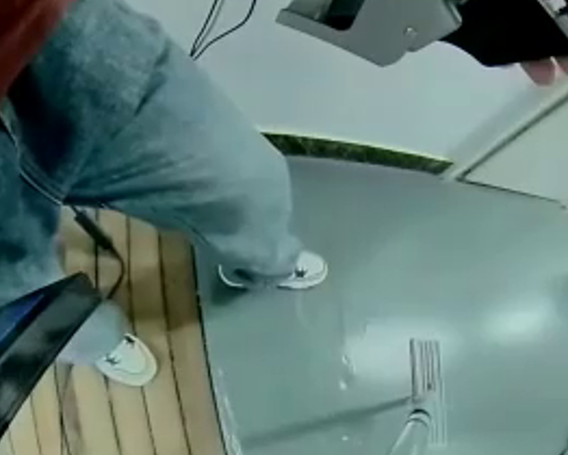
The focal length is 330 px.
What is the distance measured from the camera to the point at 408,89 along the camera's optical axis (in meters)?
1.040

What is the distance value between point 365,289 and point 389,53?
98.8 cm

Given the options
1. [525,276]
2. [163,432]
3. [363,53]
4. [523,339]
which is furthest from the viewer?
[525,276]

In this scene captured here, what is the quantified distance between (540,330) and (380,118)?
4.112 feet

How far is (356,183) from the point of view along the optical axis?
4.267ft

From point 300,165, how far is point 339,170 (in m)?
0.156

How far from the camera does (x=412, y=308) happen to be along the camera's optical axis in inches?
43.20

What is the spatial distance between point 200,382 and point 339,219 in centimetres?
71.8

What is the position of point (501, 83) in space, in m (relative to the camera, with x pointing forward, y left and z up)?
(0.991, -0.697, 0.545)

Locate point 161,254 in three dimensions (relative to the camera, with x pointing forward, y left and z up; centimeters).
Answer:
(110.9, 40.3, -7.6)

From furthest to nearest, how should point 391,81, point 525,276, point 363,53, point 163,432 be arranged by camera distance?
point 525,276 > point 391,81 > point 163,432 > point 363,53

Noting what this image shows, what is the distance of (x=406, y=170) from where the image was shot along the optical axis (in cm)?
142.4

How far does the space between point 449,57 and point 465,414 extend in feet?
4.019

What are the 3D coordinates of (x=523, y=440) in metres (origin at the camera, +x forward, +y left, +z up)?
(0.935, -0.999, -0.861)

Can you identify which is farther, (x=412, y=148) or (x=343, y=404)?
(x=412, y=148)

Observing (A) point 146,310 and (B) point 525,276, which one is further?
(B) point 525,276

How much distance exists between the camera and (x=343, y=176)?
1.300 meters

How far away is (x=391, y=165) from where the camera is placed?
1.396 metres

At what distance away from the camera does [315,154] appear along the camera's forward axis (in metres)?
1.285

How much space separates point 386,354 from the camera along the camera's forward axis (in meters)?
0.987

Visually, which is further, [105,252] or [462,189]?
[462,189]

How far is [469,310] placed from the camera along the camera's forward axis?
1.164 m

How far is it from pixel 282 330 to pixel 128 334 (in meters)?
0.451
